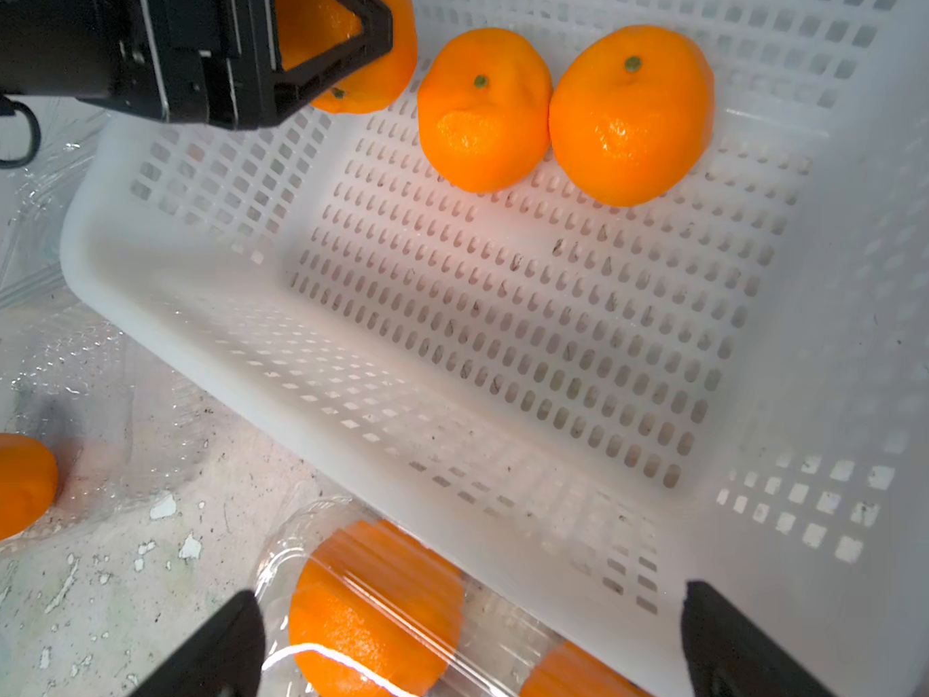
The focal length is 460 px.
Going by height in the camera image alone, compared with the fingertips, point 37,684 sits lower.
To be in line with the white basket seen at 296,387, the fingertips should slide 3 in to the left.
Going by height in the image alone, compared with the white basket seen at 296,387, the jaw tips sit lower.
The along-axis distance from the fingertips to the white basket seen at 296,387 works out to 4 in.
